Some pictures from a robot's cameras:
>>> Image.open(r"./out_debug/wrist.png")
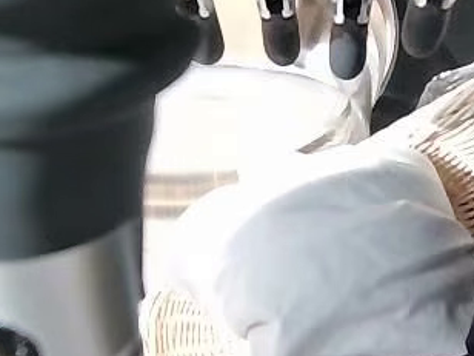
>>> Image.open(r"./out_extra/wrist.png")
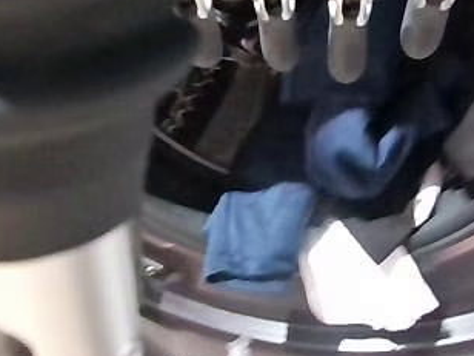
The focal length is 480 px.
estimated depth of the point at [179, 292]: 405 millimeters
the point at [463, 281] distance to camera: 326 millimeters
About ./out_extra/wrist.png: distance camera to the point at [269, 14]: 175 millimeters
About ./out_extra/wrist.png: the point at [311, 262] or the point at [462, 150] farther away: the point at [311, 262]
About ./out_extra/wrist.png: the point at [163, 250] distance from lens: 392 millimeters
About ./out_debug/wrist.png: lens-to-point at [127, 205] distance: 68 millimeters
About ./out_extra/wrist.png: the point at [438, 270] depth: 330 millimeters
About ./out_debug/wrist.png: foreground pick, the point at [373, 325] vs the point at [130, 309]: the point at [130, 309]
